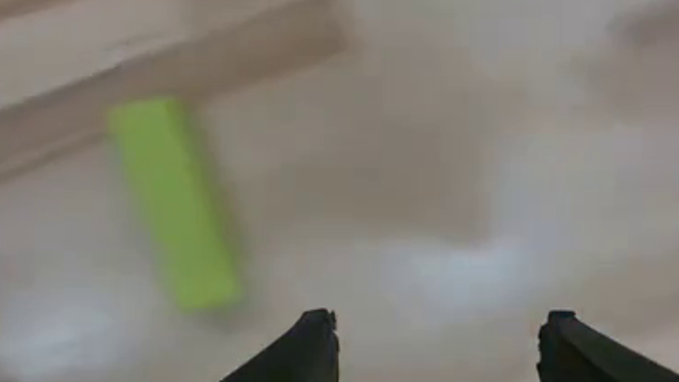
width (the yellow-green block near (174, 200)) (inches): 1.2
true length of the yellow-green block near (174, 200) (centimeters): 8.2
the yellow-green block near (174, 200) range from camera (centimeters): 21.3
